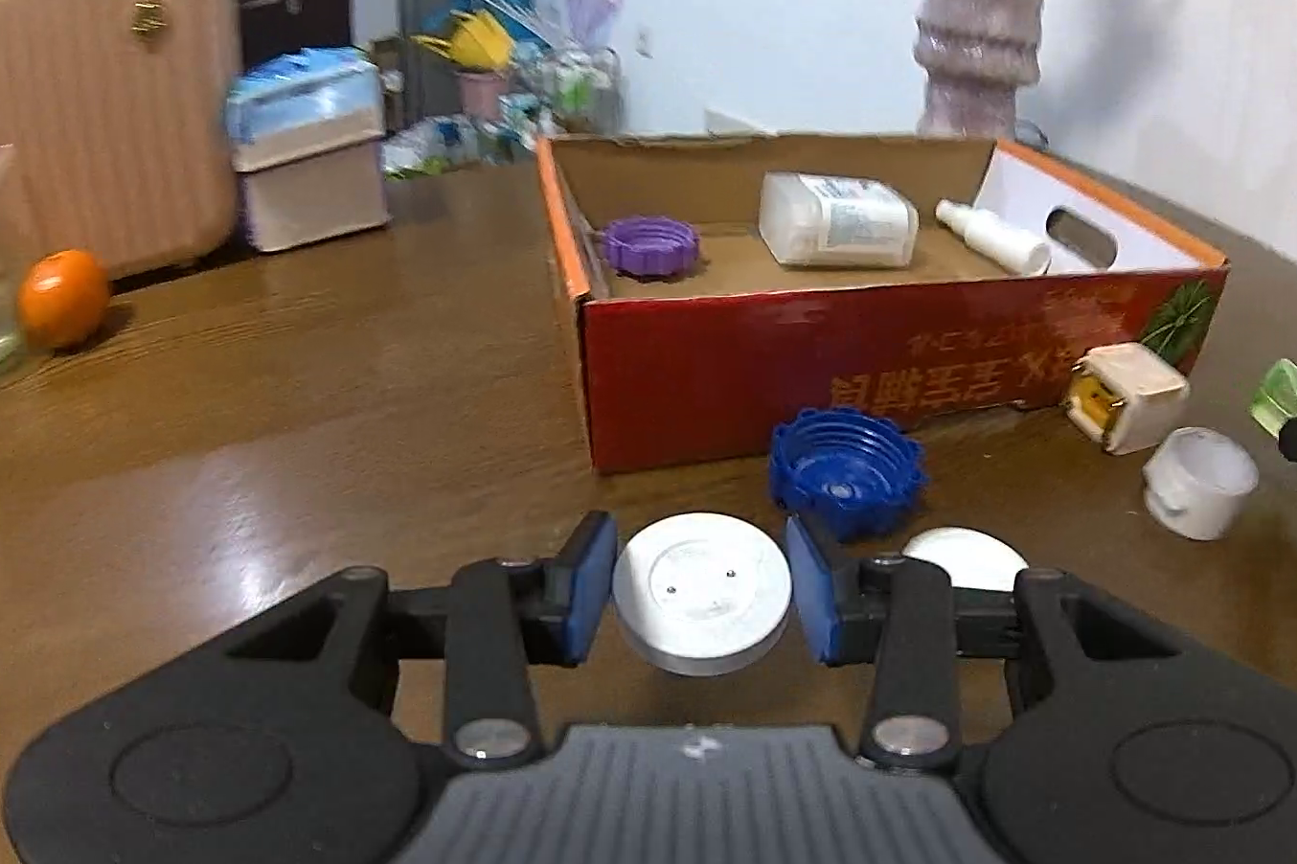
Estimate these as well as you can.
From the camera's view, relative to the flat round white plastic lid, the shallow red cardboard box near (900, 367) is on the right.
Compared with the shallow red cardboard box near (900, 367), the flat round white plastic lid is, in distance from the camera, closer.
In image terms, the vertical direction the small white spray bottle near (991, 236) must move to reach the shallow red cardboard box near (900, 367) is down.
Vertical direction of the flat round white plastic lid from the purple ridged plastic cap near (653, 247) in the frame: down
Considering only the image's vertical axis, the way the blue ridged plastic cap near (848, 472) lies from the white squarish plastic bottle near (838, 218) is down.
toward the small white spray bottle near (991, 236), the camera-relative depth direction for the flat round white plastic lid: farther
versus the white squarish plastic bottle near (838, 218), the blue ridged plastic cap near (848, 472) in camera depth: closer
